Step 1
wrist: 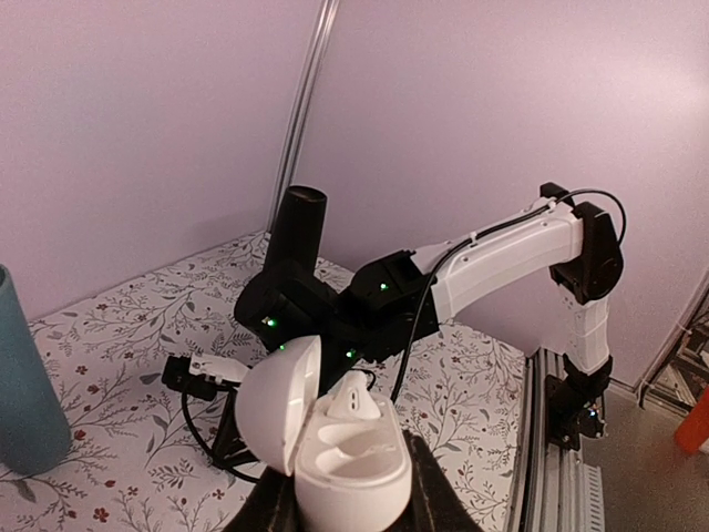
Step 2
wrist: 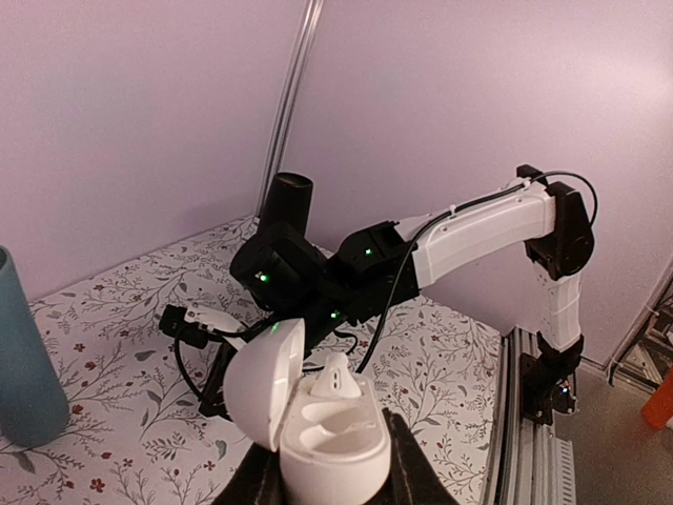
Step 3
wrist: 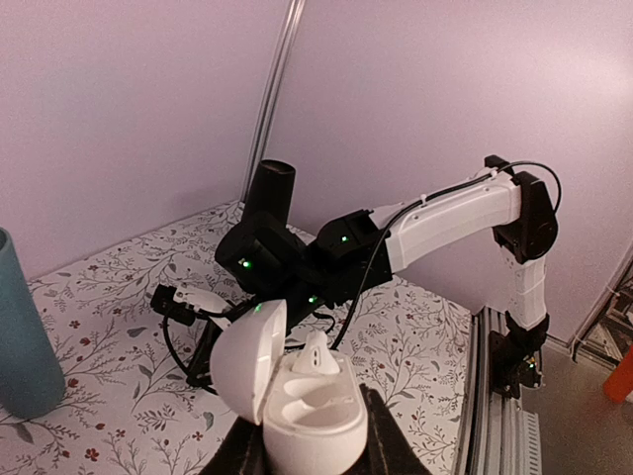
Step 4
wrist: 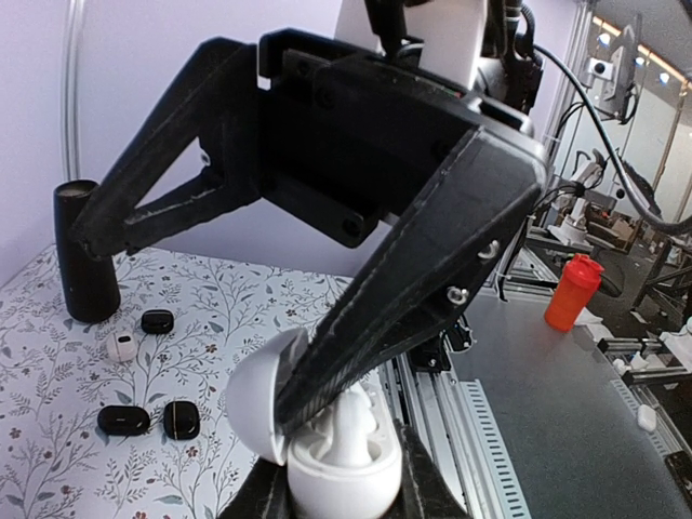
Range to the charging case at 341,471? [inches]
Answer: 2.4 in
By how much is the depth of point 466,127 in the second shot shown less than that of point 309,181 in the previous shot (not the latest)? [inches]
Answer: 7.9 in
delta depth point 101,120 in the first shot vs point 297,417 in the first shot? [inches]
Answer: 14.1 in
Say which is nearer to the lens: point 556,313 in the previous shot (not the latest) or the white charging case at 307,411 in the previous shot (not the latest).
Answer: the white charging case at 307,411 in the previous shot (not the latest)
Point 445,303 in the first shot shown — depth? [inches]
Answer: 13.1 in
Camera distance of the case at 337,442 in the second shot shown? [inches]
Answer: 2.7 in
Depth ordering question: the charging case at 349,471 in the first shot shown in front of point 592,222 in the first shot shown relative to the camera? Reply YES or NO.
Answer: YES
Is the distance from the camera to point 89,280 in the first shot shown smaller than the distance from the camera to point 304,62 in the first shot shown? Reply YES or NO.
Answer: YES
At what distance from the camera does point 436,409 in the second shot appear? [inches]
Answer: 19.7 in
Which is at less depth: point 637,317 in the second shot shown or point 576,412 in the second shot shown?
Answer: point 576,412 in the second shot shown
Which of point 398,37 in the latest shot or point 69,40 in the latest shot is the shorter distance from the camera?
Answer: point 398,37 in the latest shot
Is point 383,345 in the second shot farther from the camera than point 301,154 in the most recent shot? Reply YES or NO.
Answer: YES
